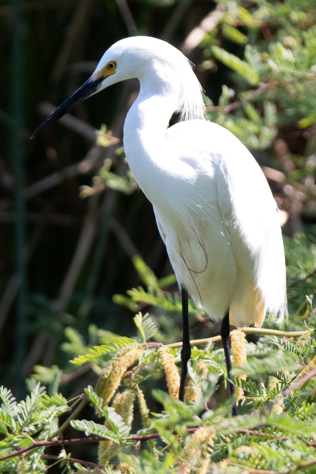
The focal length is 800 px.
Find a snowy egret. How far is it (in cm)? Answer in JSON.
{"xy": [197, 190], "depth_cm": 84.7}
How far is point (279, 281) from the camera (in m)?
0.930
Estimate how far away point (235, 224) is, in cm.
87.1
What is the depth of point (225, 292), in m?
0.944
